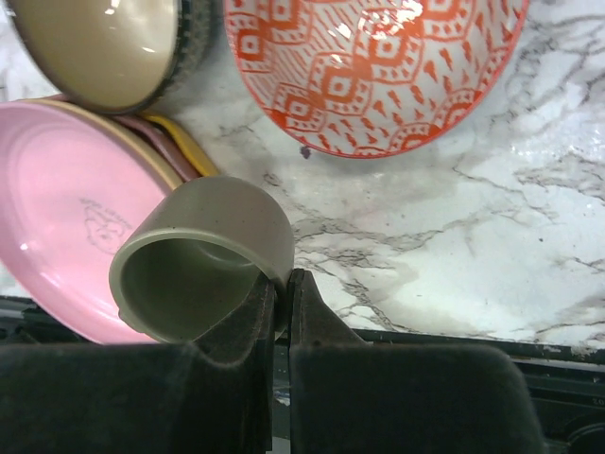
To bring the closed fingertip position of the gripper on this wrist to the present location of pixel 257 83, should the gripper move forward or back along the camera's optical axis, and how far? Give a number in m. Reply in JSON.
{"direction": "forward", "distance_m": 0.023}

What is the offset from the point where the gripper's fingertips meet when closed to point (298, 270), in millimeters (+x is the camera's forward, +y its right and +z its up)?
(-7, 3, 4)

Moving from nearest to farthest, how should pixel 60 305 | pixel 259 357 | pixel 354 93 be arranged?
pixel 259 357, pixel 354 93, pixel 60 305

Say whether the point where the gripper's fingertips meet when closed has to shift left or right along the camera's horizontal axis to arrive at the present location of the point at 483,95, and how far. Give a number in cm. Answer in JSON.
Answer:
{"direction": "right", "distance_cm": 7.4}

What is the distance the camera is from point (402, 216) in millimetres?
233

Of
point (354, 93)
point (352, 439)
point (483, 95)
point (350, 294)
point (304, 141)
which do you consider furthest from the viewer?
point (350, 294)

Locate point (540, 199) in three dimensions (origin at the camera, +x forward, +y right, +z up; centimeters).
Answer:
(20.0, 12.8, 1.7)

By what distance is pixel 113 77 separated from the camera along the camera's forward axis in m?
0.219

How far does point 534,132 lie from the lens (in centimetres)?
18.8

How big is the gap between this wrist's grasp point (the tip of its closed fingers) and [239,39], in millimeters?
109

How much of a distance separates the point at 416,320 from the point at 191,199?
19.2 cm

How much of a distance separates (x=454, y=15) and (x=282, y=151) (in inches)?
4.80

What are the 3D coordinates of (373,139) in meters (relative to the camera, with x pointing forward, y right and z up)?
(0.171, 0.032, 0.042)

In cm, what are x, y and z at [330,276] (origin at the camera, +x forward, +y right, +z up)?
(27.3, 1.8, -3.4)

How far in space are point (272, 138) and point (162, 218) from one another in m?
0.131

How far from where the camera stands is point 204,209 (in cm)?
12.7

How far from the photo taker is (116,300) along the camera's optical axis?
5.40 inches

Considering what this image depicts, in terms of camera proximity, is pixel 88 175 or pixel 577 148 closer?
pixel 577 148

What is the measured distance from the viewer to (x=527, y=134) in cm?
18.9

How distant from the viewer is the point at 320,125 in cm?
18.0

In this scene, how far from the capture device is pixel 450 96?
0.515ft

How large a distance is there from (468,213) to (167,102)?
211 millimetres

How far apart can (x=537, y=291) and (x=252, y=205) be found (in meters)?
0.187

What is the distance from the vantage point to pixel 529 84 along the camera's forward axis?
0.590ft

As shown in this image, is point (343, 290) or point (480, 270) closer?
point (480, 270)

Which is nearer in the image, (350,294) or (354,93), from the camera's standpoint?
(354,93)

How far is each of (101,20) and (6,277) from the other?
376 mm
